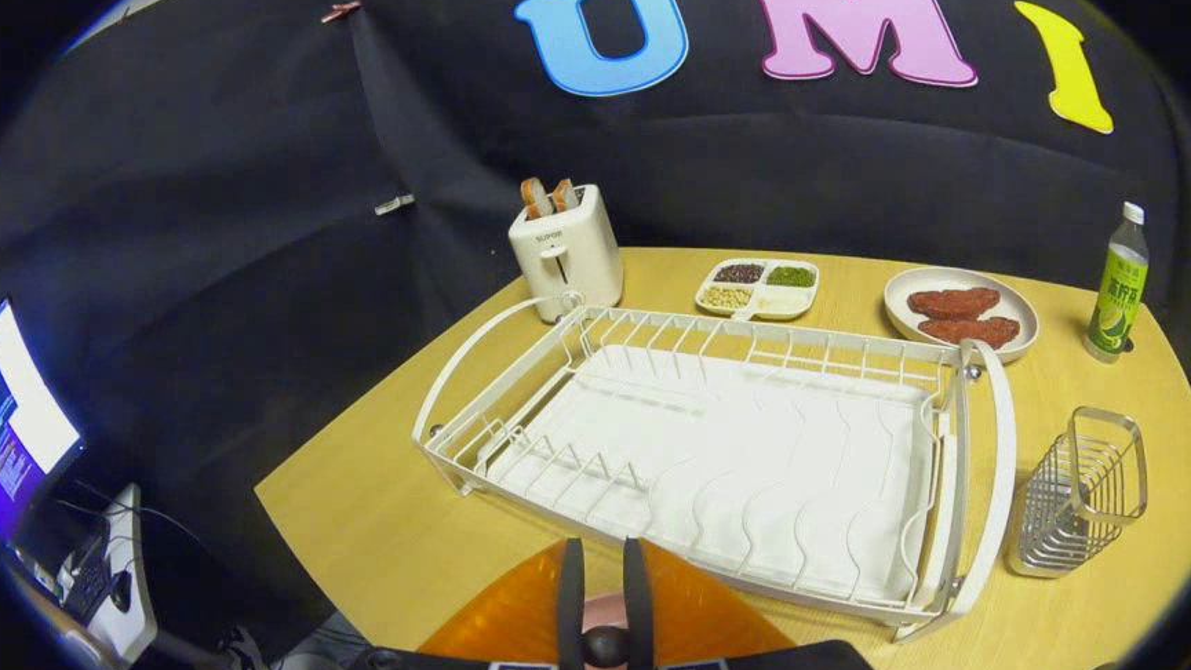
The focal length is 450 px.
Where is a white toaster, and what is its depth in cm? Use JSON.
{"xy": [567, 247], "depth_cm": 52.7}
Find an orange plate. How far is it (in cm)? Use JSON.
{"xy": [487, 625], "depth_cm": 8.5}
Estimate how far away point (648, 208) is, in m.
0.757
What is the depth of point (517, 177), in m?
0.825
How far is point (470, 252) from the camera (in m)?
0.966
